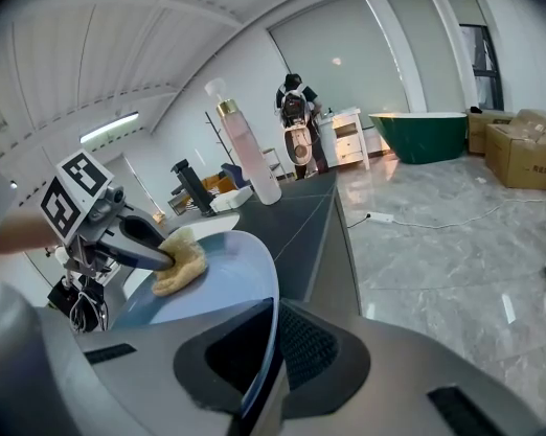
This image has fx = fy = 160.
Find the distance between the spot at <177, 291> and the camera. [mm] 190 mm
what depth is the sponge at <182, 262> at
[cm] 20.1 cm
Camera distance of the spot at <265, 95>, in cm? 236.3 cm
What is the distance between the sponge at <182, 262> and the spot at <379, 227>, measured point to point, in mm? 1303 mm
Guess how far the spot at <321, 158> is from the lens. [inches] 74.9 in
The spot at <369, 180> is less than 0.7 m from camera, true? no
